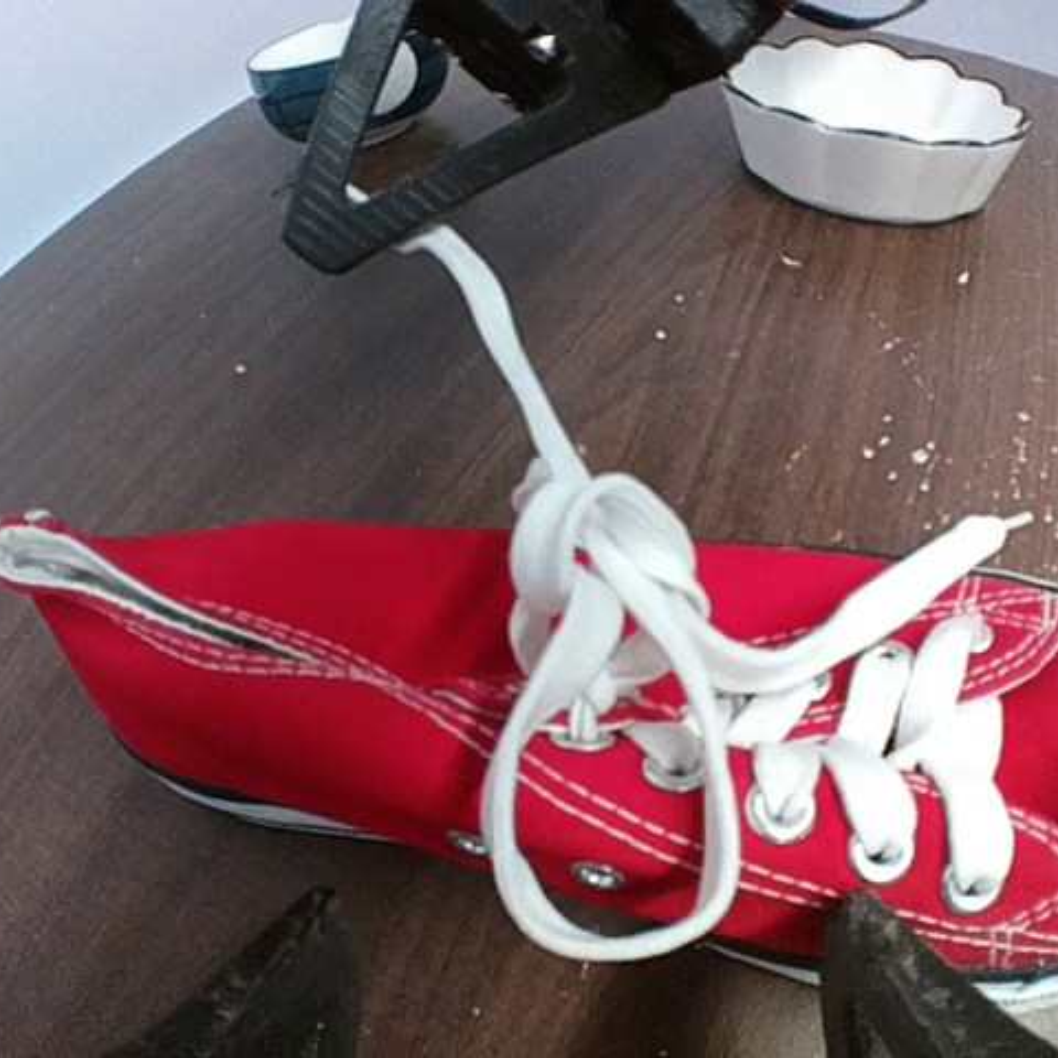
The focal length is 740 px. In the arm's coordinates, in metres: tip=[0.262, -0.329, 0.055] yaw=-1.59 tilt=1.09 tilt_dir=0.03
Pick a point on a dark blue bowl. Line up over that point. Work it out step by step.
Dark blue bowl: pixel (292, 71)
Spot straight below the gripper: (614, 967)
Offset right in the image ≈ -0.145 m
Offset up in the image ≈ 0.354 m
Image right, in the arm's axes = (cos(yaw), sin(yaw)) = (cos(-1.59), sin(-1.59)) = (-0.019, -1.000)
Image up, in the arm's axes = (-sin(yaw), cos(yaw)) = (1.000, -0.019)
Move = offset right × image right + offset up × image up = -0.145 × (-0.019, -1.000) + 0.354 × (1.000, -0.019) = (0.357, 0.138) m
Goal = tip + move = (0.262, -0.329) + (0.357, 0.138) = (0.619, -0.191) m
Distance to move = √(0.357² + 0.138²) = 0.383 m
Lined up already (within 0.02 m)? 0.383 ≥ 0.02, so no
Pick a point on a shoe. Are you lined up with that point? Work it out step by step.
Shoe: pixel (713, 743)
Spot straight below the gripper: (614, 967)
Offset right in the image ≈ 0.018 m
Offset up in the image ≈ 0.023 m
Image right, in the arm's axes = (cos(yaw), sin(yaw)) = (cos(-1.59), sin(-1.59)) = (-0.019, -1.000)
Image up, in the arm's axes = (-sin(yaw), cos(yaw)) = (1.000, -0.019)
Move = offset right × image right + offset up × image up = 0.018 × (-0.019, -1.000) + 0.023 × (1.000, -0.019) = (0.023, -0.018) m
Goal = tip + move = (0.262, -0.329) + (0.023, -0.018) = (0.285, -0.347) m
Distance to move = √(0.023² + (-0.018)²) = 0.029 m
Lined up (within 0.02 m)? 0.029 ≥ 0.02, so no
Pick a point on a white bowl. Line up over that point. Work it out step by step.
White bowl: pixel (869, 133)
Spot straight below the gripper: (614, 967)
Offset right in the image ≈ 0.103 m
Offset up in the image ≈ 0.244 m
Image right, in the arm's axes = (cos(yaw), sin(yaw)) = (cos(-1.59), sin(-1.59)) = (-0.019, -1.000)
Image up, in the arm's axes = (-sin(yaw), cos(yaw)) = (1.000, -0.019)
Move = offset right × image right + offset up × image up = 0.103 × (-0.019, -1.000) + 0.244 × (1.000, -0.019) = (0.242, -0.108) m
Goal = tip + move = (0.262, -0.329) + (0.242, -0.108) = (0.504, -0.437) m
Distance to move = √(0.242² + (-0.108)²) = 0.265 m
Lined up already (within 0.02 m)? 0.265 ≥ 0.02, so no
